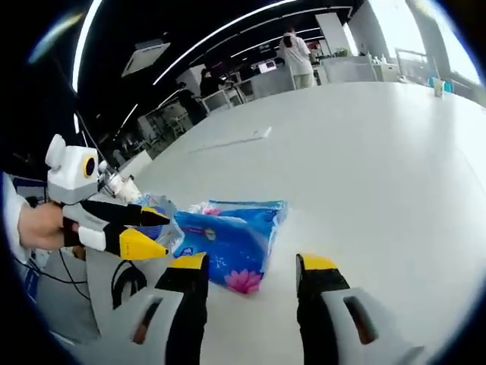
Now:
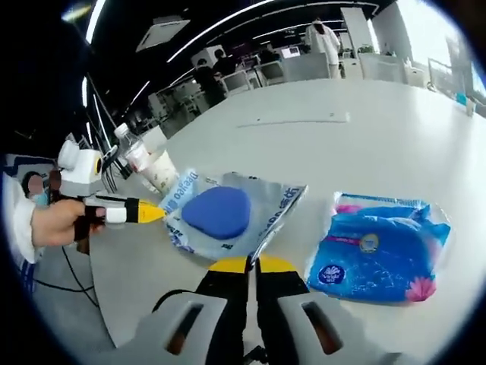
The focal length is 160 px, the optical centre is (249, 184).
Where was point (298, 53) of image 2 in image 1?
[274, 67]
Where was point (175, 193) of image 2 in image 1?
hidden
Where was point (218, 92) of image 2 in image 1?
[200, 113]
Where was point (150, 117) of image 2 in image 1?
[141, 140]
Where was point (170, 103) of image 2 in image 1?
[160, 125]
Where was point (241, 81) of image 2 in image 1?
[221, 101]
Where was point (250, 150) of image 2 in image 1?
[187, 173]
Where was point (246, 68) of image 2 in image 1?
[226, 87]
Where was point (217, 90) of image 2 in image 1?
[199, 111]
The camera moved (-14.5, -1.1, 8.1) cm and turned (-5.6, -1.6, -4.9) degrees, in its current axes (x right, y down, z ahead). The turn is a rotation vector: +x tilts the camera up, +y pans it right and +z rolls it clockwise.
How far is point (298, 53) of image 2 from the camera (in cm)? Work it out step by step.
In image 1: (274, 67)
Lens distortion: too large to triangulate
Estimated depth ≈ 218.6 cm
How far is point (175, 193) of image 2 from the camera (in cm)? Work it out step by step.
In image 1: hidden, so can't triangulate
Estimated depth ≈ 24.4 cm
